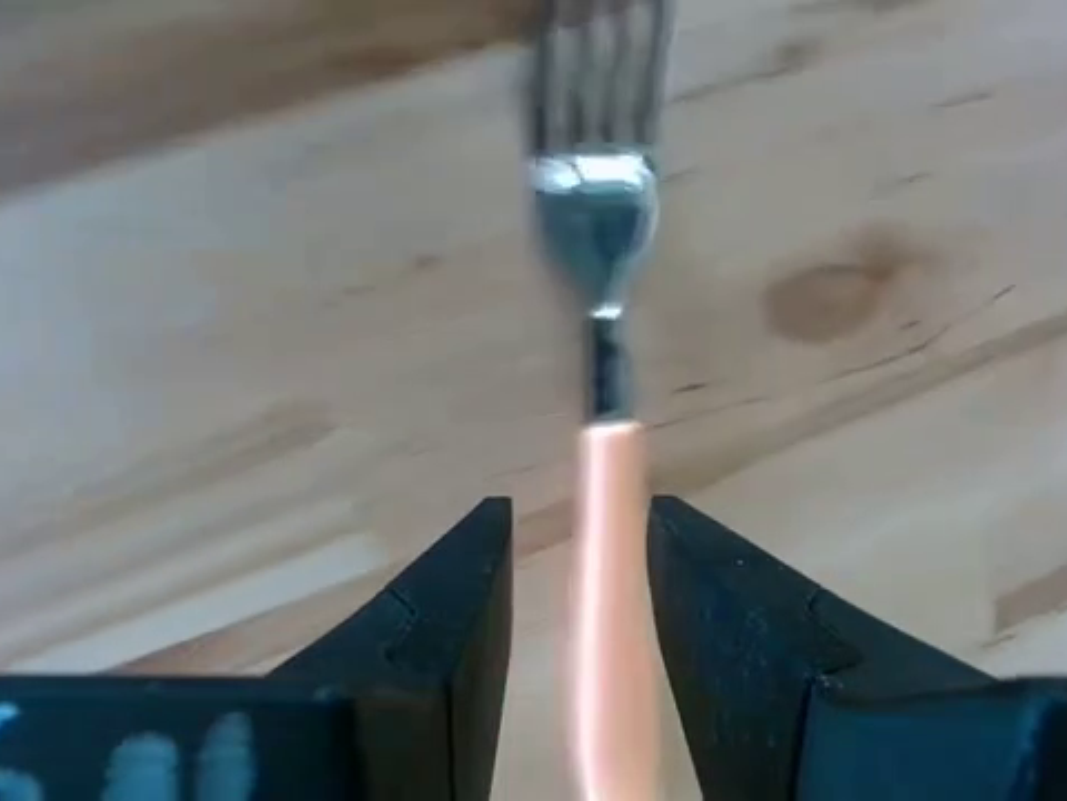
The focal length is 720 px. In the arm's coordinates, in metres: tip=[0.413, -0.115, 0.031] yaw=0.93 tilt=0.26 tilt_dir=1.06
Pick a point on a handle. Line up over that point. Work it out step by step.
Handle: pixel (601, 535)
Going straight down, the gripper lands at: (521, 438)
Gap right in the image ≈ 0.017 m
Gap up in the image ≈ -0.022 m
Image right, in the arm's axes = (cos(yaw), sin(yaw)) = (cos(0.93), sin(0.93)) = (0.598, 0.802)
Image up, in the arm's axes = (-sin(yaw), cos(yaw)) = (-0.802, 0.598)
Move = gap right × image right + gap up × image up = 0.017 × (0.598, 0.802) + (-0.022) × (-0.802, 0.598) = (0.028, 0.000) m
New position = tip + move = (0.413, -0.115) + (0.028, 0.000) = (0.441, -0.115) m
Distance to move = √(0.028² + 0.000²) = 0.028 m
Lined up before moving (within 0.02 m)? 0.028 ≥ 0.02, so no
